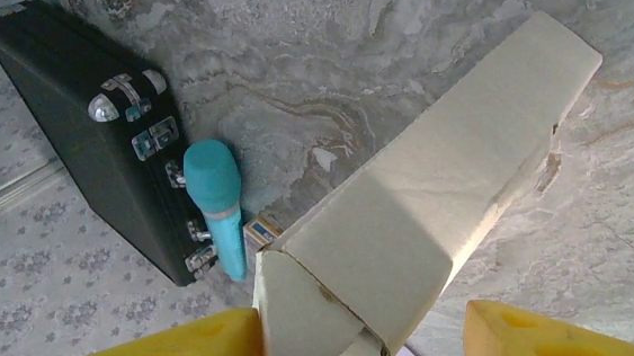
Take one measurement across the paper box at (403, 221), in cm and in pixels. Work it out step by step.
Actual size ~ 3.1 cm
Edges: (348, 179), (460, 265)
Apparent size = sqrt((460 - 348)**2 + (265 - 179)**2) = 141 px
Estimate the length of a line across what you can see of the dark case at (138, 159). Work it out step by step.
Actual size ~ 32.7 cm
Edges: (38, 1), (206, 267)
Apparent size = sqrt((206 - 38)**2 + (267 - 1)**2) = 315 px
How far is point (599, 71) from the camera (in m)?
0.15
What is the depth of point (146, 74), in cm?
36.0
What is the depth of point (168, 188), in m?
0.42
